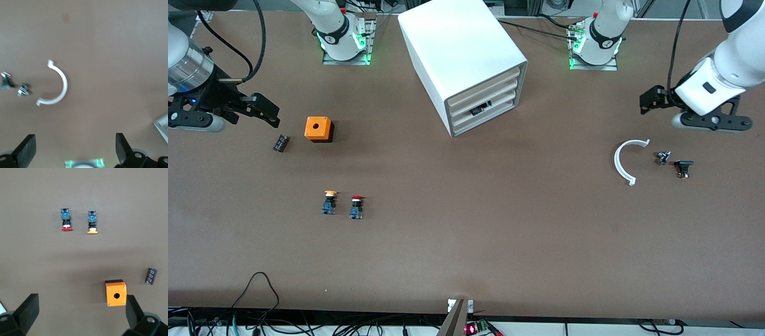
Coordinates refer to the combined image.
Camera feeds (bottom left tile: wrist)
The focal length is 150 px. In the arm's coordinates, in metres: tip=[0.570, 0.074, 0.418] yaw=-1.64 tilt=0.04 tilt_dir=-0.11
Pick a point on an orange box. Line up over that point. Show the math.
Orange box: pixel (115, 293)
Spot straight below the gripper: (89, 250)
Gap right in the image: about 0.095 m
Gap up in the image: about -0.153 m
Image right, in the arm's axes = (cos(yaw), sin(yaw)) = (cos(-1.64), sin(-1.64)) = (-0.069, -0.998)
Image up, in the arm's axes = (-sin(yaw), cos(yaw)) = (0.998, -0.069)
Move = gap right * image right + gap up * image up = 0.095 * (-0.069, -0.998) + (-0.153) * (0.998, -0.069) = (-0.159, -0.084) m
Target = tip + move = (0.570, 0.074) + (-0.159, -0.084) = (0.411, -0.010) m
Length of the move = sqrt((-0.159)^2 + (-0.084)^2) = 0.180 m
Lined up before the move (within 0.02 m)? 0.180 >= 0.02, so no
